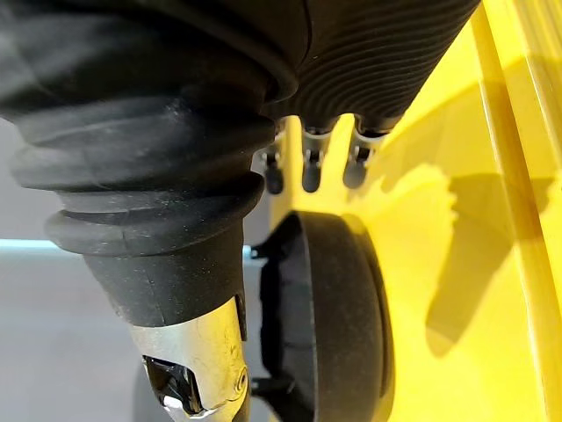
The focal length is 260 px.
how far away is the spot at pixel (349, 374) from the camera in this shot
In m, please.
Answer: It's about 0.199 meters away.
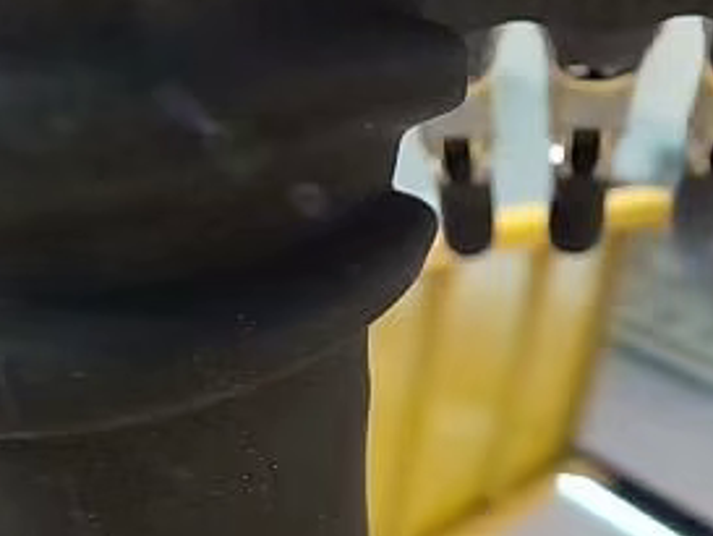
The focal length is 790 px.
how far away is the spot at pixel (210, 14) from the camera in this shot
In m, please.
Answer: It's about 0.053 meters away.
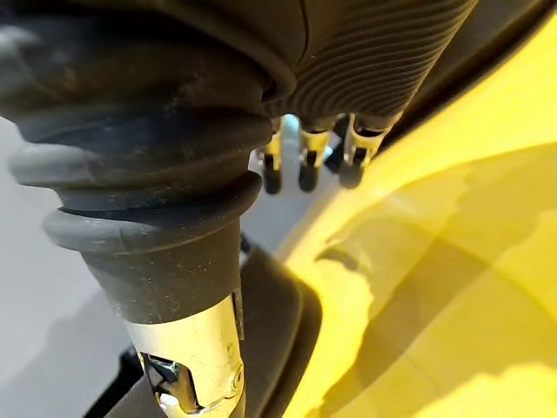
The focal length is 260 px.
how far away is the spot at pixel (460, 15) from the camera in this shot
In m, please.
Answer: It's about 0.064 meters away.
